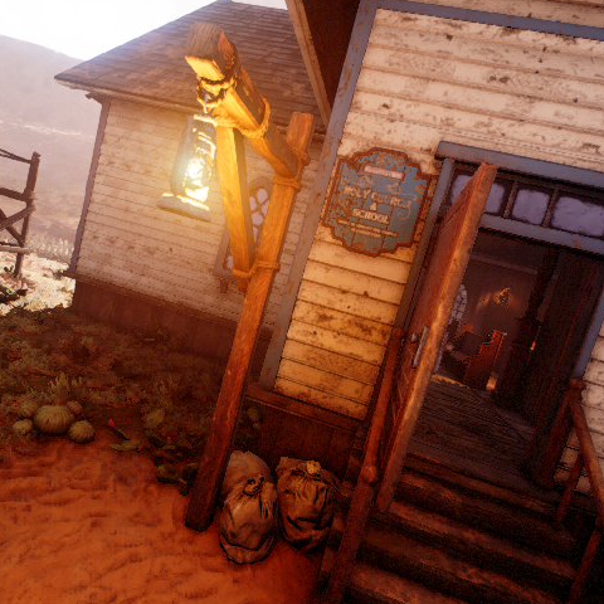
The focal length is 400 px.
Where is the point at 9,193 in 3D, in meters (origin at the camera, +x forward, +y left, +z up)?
(10.30, 7.41, 2.72)

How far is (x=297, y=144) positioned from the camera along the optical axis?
3.08 metres

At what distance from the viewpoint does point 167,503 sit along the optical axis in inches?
135

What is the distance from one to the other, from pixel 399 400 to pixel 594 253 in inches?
93.1

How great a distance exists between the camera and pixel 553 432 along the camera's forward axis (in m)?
3.63

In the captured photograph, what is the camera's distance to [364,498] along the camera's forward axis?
8.14 ft

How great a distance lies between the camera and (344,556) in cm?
251

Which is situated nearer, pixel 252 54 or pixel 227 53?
pixel 227 53

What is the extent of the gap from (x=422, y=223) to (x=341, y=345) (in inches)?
56.9

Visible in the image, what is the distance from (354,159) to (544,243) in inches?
76.9

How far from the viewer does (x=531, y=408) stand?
6763 mm

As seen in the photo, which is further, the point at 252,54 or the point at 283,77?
the point at 252,54

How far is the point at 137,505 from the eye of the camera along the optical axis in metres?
3.32

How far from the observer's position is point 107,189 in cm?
915

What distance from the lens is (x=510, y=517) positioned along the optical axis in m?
3.19

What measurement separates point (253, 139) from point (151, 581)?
2934 mm

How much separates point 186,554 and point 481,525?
7.77 feet

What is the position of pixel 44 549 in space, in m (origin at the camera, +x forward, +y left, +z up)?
(2.62, 1.75, -1.69)

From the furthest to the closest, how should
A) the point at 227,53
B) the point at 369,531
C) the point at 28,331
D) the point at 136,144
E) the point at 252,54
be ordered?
1. the point at 252,54
2. the point at 136,144
3. the point at 28,331
4. the point at 369,531
5. the point at 227,53

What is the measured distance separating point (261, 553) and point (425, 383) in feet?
6.29

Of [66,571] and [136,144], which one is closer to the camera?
[66,571]

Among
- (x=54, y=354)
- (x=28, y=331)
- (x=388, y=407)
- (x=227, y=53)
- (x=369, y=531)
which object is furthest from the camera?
(x=28, y=331)

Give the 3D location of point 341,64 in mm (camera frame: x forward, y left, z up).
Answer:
(5630, -530, 3171)
